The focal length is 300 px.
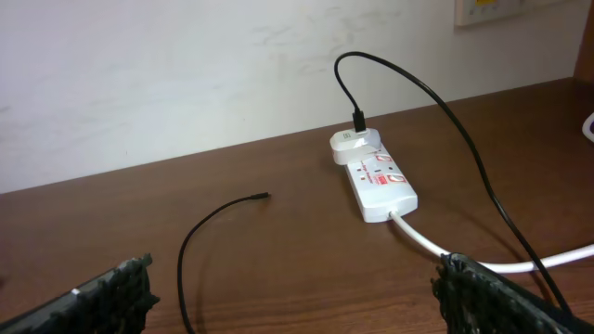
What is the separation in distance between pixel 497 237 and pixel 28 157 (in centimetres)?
83.5

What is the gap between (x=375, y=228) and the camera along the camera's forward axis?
336mm

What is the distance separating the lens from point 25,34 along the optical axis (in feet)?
1.688

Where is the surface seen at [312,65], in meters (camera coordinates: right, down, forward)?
(0.033, -0.187, 0.558)

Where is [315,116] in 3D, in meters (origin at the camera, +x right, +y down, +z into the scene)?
(0.041, -0.100, 0.608)

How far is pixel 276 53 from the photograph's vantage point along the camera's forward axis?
545 millimetres

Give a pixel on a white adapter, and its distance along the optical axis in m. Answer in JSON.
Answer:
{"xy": [351, 144], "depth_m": 0.414}

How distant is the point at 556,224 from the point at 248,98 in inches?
19.29

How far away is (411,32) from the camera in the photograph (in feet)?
1.757

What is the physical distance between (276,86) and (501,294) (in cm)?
54.3

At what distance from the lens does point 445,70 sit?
57.1cm

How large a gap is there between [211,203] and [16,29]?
1.498ft

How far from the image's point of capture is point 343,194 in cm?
40.4

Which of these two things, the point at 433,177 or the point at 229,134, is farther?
the point at 229,134

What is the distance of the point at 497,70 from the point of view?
1.882 feet

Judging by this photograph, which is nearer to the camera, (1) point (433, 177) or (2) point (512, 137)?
(1) point (433, 177)

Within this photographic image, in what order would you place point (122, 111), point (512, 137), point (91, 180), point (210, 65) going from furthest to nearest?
point (91, 180)
point (122, 111)
point (210, 65)
point (512, 137)

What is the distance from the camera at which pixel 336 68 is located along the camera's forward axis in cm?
55.8
